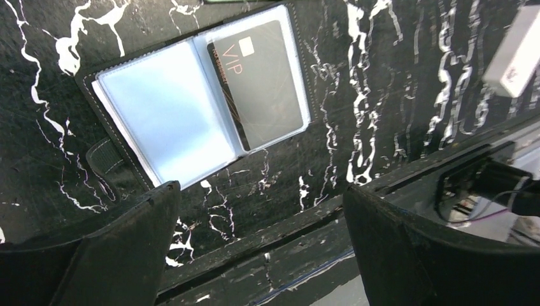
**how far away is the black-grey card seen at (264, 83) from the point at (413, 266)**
0.158 m

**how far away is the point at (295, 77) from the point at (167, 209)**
0.139 m

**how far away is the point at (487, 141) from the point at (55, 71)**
0.562 m

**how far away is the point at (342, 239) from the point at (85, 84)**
0.319 m

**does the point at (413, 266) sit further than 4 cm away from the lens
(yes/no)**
Yes

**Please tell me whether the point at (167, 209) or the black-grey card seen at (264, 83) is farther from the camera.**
The black-grey card seen at (264, 83)

